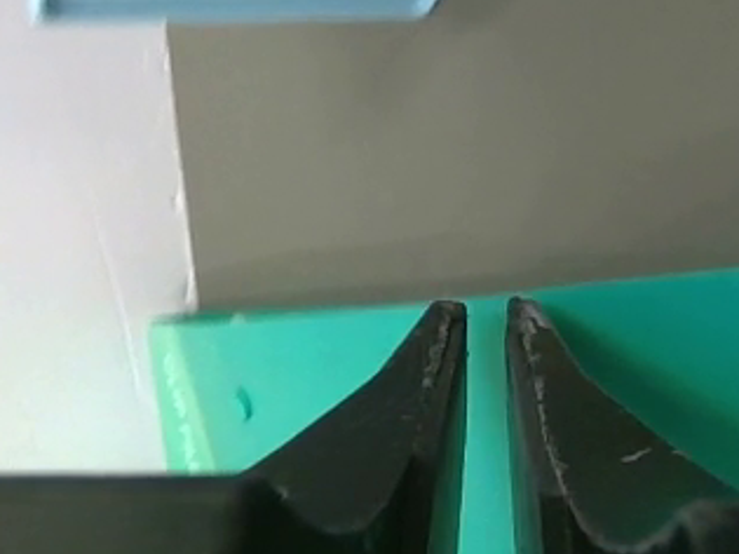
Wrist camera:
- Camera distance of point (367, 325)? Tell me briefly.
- Roughly 7.7 inches from the viewpoint.
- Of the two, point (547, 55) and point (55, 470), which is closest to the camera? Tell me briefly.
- The nearer one is point (547, 55).
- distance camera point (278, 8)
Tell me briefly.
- It's 6.7 inches away.
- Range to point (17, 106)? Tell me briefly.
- I'd say 11.9 inches.
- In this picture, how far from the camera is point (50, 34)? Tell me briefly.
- Roughly 12.1 inches.
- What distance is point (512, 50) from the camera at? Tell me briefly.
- Around 6.4 inches.
